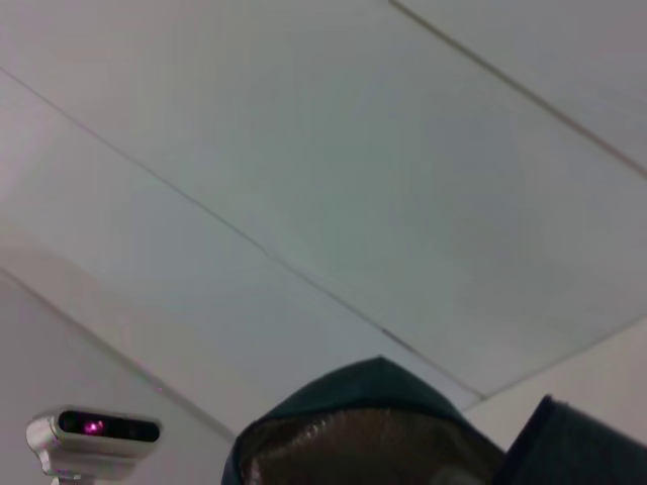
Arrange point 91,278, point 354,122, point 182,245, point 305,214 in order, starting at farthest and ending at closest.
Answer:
1. point 91,278
2. point 182,245
3. point 305,214
4. point 354,122

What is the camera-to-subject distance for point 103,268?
1000 mm

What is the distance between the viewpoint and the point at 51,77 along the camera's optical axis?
2.303 feet

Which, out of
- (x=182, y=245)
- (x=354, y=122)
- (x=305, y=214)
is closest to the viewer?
(x=354, y=122)

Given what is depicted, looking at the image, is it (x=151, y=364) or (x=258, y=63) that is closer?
(x=258, y=63)

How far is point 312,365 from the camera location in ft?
2.884

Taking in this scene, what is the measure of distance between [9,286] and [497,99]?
123.9cm

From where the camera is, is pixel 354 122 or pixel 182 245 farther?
pixel 182 245

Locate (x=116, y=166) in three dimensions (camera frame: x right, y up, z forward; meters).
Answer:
(-0.265, 0.098, 0.764)

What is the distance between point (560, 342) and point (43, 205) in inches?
29.95

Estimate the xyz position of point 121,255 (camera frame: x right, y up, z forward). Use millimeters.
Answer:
(-316, -15, 931)

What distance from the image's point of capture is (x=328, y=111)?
54.7 cm

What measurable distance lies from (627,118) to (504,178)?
106 millimetres

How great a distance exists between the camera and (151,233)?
0.840 m

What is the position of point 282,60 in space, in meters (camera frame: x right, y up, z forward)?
(-0.042, 0.161, 0.533)

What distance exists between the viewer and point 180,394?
1.303 m

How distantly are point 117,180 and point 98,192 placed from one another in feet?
0.207

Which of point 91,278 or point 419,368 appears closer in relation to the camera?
point 419,368

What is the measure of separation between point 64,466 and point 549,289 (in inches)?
16.86

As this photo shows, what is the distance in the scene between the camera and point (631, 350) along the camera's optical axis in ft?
1.784

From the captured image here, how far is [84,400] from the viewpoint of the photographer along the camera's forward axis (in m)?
1.319

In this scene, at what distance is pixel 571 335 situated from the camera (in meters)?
0.588

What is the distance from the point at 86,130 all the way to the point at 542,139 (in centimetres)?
53.3
